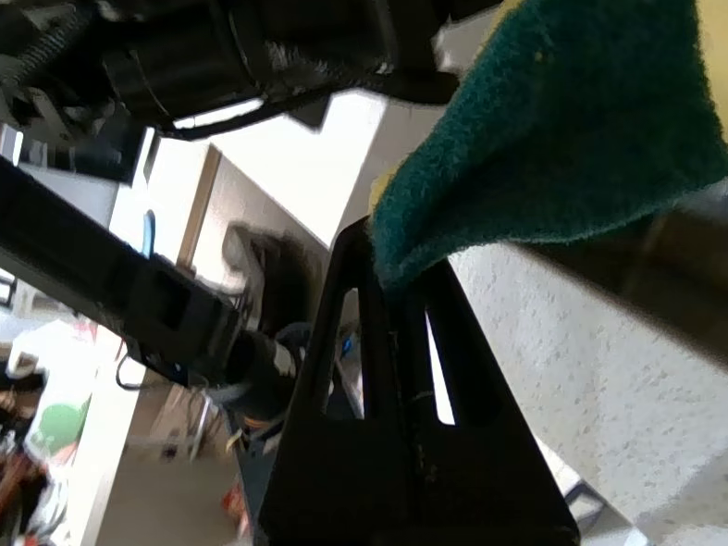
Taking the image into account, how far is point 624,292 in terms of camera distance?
1.258 ft

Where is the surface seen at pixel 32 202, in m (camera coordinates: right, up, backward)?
(-0.245, 0.052, -0.426)

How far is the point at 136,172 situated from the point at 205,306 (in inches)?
37.33

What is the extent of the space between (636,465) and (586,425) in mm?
36

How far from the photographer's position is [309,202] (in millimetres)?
698

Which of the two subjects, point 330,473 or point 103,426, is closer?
point 330,473

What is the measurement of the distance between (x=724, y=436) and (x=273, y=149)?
0.64 metres

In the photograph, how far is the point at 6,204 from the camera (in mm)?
411

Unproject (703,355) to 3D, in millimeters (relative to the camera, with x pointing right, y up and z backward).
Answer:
(172, -42, -312)

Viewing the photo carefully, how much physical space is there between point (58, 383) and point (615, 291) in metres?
1.52

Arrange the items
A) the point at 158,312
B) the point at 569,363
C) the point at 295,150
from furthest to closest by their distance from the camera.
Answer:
the point at 295,150 → the point at 158,312 → the point at 569,363

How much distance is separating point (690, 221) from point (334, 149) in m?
0.36

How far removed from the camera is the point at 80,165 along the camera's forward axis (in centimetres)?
130.9

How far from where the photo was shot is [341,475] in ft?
0.24

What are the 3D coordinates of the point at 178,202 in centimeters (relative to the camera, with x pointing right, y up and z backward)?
(-37.8, 14.5, -119.6)

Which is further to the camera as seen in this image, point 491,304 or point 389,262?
point 491,304

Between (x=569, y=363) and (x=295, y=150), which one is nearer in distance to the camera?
(x=569, y=363)

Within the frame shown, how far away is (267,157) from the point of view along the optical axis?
81.4 centimetres

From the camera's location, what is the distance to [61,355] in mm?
1529

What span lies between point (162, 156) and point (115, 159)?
0.14 m

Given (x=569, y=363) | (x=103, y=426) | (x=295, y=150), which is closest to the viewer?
(x=569, y=363)

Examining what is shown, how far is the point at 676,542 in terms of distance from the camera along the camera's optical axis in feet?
1.02

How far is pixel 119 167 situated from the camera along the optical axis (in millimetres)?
1337
